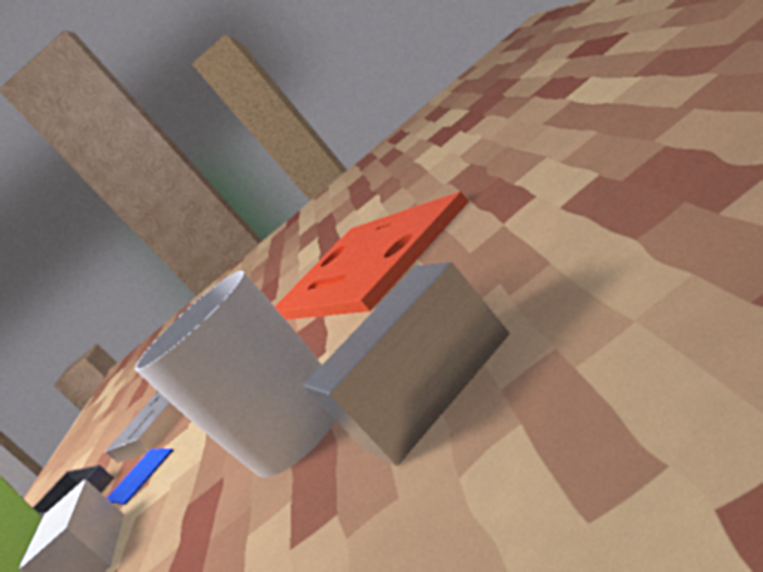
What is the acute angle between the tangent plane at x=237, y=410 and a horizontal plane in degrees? 87
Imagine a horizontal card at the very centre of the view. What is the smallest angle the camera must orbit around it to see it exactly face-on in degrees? 74
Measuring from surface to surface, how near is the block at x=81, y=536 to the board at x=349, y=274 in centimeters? 22
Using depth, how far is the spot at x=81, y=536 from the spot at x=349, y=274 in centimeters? 29
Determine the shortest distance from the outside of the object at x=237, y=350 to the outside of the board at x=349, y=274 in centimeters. 9
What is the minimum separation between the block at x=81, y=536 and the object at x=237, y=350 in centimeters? 12
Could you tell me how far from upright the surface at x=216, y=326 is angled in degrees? 1
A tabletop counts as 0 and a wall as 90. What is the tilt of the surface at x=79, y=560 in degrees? 90
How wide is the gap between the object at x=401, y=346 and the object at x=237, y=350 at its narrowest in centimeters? 5
